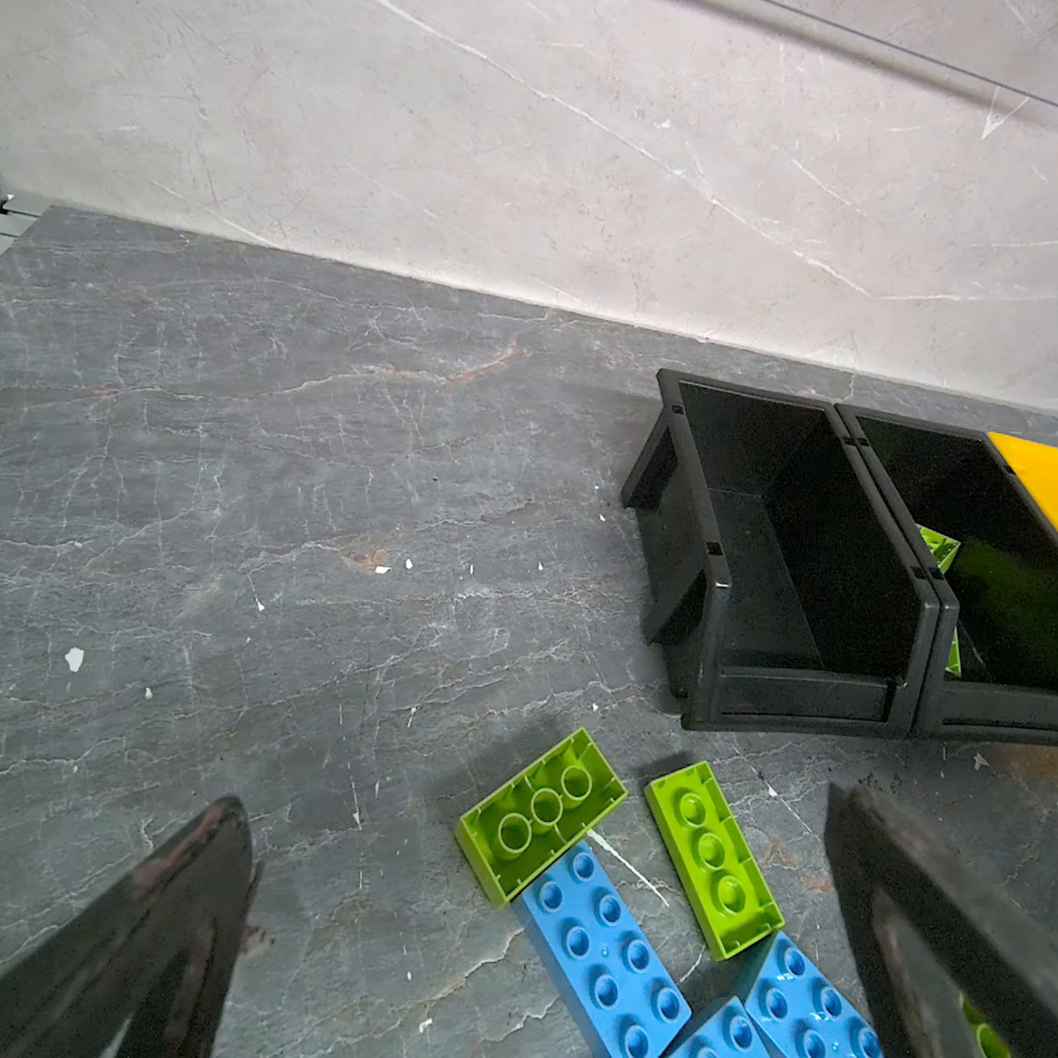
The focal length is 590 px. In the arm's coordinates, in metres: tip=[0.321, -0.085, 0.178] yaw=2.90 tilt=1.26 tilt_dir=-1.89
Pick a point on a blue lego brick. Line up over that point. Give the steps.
Blue lego brick: at (622, 997)
Where the gripper would land: (433, 1006)
Gap right in the picture: about 0.062 m
Gap up in the picture: about 0.001 m
Picture right, in the arm's axes = (cos(yaw), sin(yaw)) = (cos(2.90), sin(2.90)) = (-0.971, 0.239)
Picture up, in the arm's axes = (-sin(yaw), cos(yaw)) = (-0.239, -0.971)
Move = gap right * picture right + gap up * picture up = 0.062 * (-0.971, 0.239) + 0.001 * (-0.239, -0.971) = (-0.060, 0.014) m
Target = tip + move = (0.321, -0.085) + (-0.060, 0.014) = (0.261, -0.071) m
Length of the move = sqrt((-0.060)^2 + 0.014^2) = 0.062 m
Lined up to begin with (within 0.02 m)? 0.062 >= 0.02, so no
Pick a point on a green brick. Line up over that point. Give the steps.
Green brick: at (739, 916)
Where the gripper would land: (433, 1006)
Gap right in the picture: about 0.119 m
Gap up in the picture: about 0.027 m
Picture right, in the arm's axes = (cos(yaw), sin(yaw)) = (cos(2.90), sin(2.90)) = (-0.971, 0.239)
Picture up, in the arm's axes = (-sin(yaw), cos(yaw)) = (-0.239, -0.971)
Move = gap right * picture right + gap up * picture up = 0.119 * (-0.971, 0.239) + 0.027 * (-0.239, -0.971) = (-0.122, 0.002) m
Target = tip + move = (0.321, -0.085) + (-0.122, 0.002) = (0.199, -0.083) m
Length of the move = sqrt((-0.122)^2 + 0.002^2) = 0.122 m
Lined up to begin with (within 0.02 m)? 0.122 >= 0.02, so no
